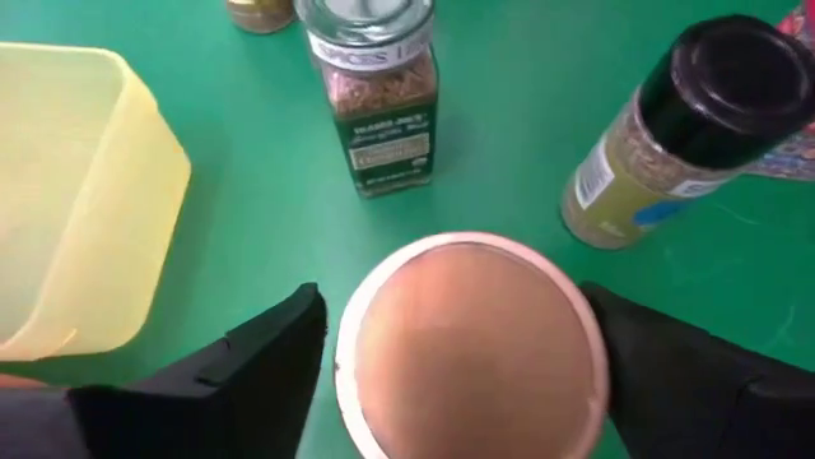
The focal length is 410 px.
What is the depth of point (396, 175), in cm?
20.0
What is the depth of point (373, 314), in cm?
8.8
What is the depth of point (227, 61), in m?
0.252
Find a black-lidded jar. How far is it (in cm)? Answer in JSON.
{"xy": [722, 101], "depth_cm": 11.6}
